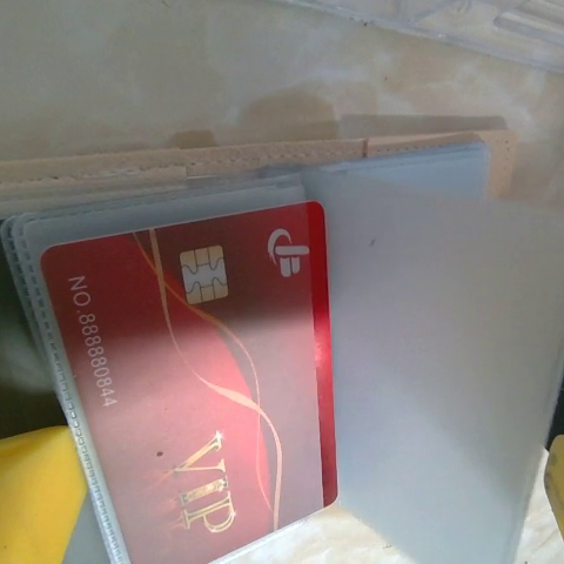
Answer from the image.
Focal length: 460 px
> Numbering the items starting from the image's left edge, which gets number 1, the empty-looking sleeve @ (452, 353) or the red card @ (197, 377)?
the red card
> Which half of the photo would you search to find the red card @ (197, 377), right or left?
left
> After mirroring the image top-to-bottom, is the empty-looking sleeve @ (452, 353) on the left or right side?
right
> To push the holder @ (122, 165) off the farther of the photo's left and right edges, which side of it do I poke, right or left?
left
> If the robot shifts sideways to the camera's right, does it go toward or away from the holder @ (122, 165)?
away from
